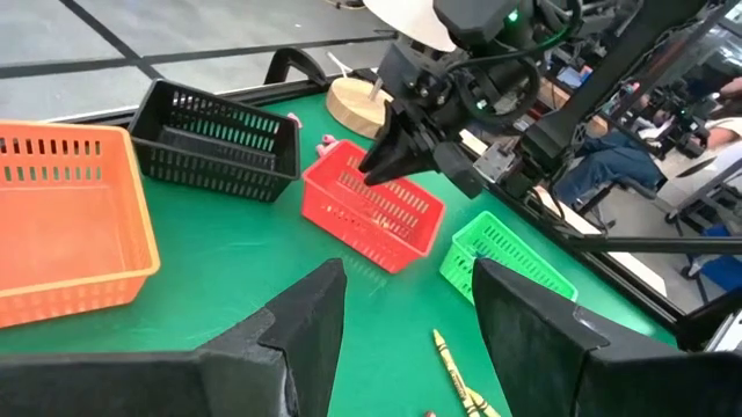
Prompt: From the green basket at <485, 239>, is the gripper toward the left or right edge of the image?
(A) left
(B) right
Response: (A)

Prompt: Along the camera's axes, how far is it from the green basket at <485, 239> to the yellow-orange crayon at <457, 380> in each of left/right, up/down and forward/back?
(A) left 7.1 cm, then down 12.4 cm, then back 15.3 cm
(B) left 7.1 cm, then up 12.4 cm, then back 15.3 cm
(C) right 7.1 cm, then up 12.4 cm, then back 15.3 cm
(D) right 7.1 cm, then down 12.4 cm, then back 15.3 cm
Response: (A)

